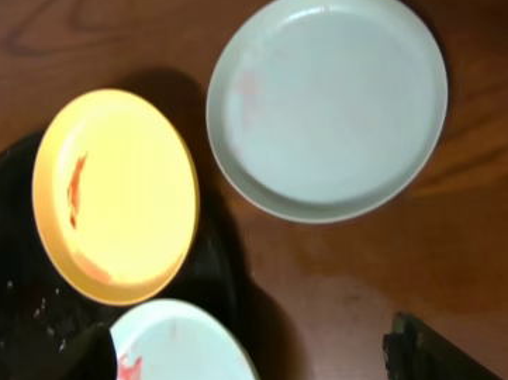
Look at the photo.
> Distance the end effector must still advance to draw level with the yellow round plate located at column 117, row 196? Use mm. Number only.
307
> Tell me which way, left or right, the TCP should go for the yellow round plate located at column 117, row 196.
left
